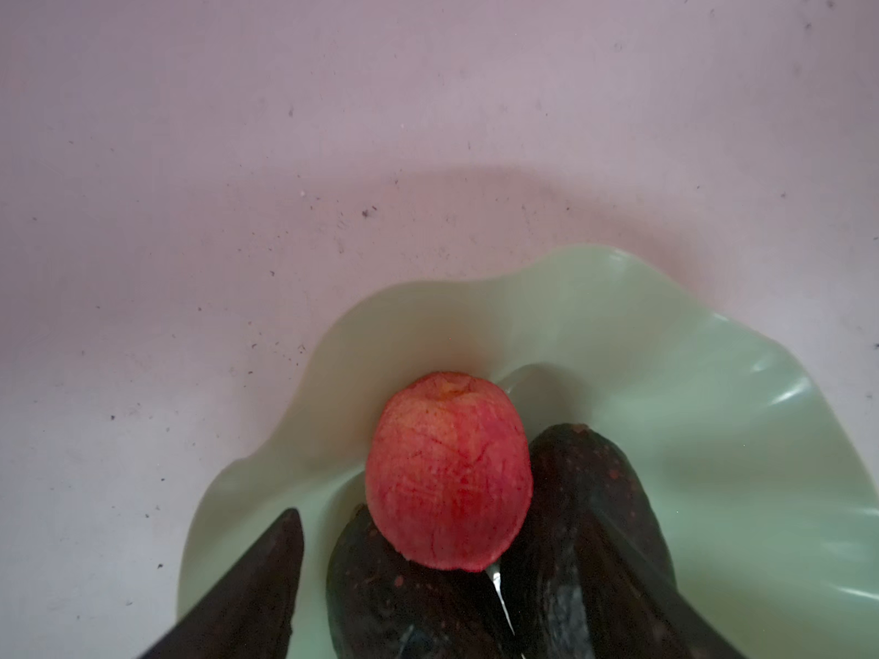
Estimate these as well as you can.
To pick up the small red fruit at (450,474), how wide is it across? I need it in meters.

Roughly 0.051 meters.

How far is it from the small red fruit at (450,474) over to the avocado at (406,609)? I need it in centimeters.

Roughly 5.1 centimeters.

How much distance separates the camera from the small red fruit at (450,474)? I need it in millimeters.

Roughly 103 millimeters.

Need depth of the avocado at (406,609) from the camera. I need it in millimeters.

Roughly 118 millimeters.

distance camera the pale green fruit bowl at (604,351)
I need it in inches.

Roughly 5.3 inches.

